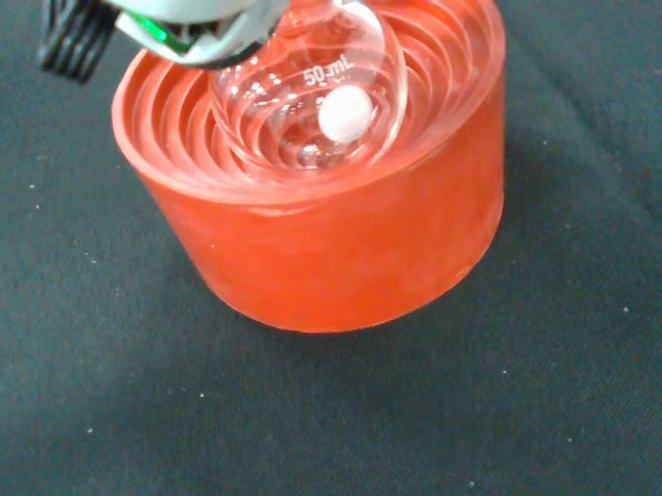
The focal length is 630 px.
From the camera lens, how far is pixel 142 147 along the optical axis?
0.150 m

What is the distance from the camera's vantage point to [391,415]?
0.470 ft

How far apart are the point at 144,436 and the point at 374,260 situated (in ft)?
0.231

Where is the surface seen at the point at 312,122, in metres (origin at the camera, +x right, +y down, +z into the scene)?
(-0.005, -0.029, 0.146)

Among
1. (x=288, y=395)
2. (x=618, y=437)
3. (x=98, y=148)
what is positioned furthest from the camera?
(x=98, y=148)

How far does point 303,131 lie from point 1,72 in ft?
0.662

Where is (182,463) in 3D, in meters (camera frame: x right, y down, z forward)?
(-0.035, 0.050, 0.146)

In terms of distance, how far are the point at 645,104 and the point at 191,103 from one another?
132 millimetres

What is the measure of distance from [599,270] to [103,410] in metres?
0.128

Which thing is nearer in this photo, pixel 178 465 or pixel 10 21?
pixel 178 465

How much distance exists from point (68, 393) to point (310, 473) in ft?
0.230

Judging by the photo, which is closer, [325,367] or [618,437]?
[618,437]

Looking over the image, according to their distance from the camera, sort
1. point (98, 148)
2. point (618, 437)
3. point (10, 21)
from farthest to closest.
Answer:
1. point (10, 21)
2. point (98, 148)
3. point (618, 437)

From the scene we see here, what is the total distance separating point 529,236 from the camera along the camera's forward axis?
16.7 cm

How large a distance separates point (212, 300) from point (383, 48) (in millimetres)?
81

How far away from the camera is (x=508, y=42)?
0.728ft

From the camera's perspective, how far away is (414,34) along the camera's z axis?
0.167 metres

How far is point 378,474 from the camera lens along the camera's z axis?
135 millimetres

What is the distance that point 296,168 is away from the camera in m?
0.150

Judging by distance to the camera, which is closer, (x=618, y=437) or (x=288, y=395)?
(x=618, y=437)

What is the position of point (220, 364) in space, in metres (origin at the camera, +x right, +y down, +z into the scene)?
(-0.029, 0.030, 0.162)

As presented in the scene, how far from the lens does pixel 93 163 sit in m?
0.226

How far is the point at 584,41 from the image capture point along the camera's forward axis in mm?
213
